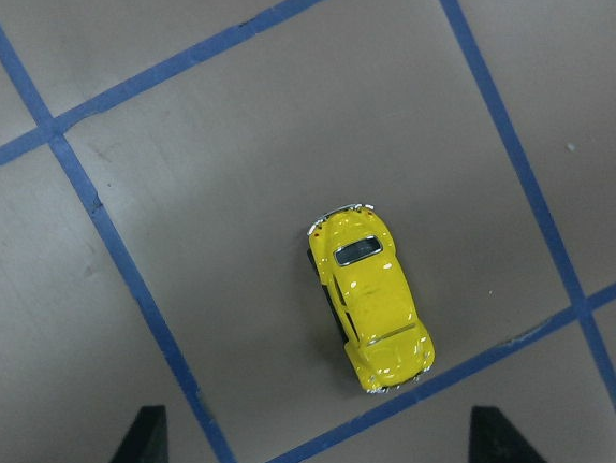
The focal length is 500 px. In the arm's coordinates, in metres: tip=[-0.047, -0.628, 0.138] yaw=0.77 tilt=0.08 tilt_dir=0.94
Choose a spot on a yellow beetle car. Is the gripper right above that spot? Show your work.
Yellow beetle car: pixel (352, 254)
Spot straight below the gripper: (279, 315)
Offset right in the image ≈ 0.038 m
Offset up in the image ≈ 0.040 m
Image right, in the arm's axes = (cos(yaw), sin(yaw)) = (cos(0.77), sin(0.77)) = (0.718, 0.696)
Image up, in the arm's axes = (-sin(yaw), cos(yaw)) = (-0.696, 0.718)
Move = offset right × image right + offset up × image up = 0.038 × (0.718, 0.696) + 0.040 × (-0.696, 0.718) = (-0.001, 0.055) m
Goal = tip + move = (-0.047, -0.628) + (-0.001, 0.055) = (-0.048, -0.573) m
Distance to move = √((-0.001)² + 0.055²) = 0.055 m
Lined up (within 0.02 m)? 0.055 ≥ 0.02, so no
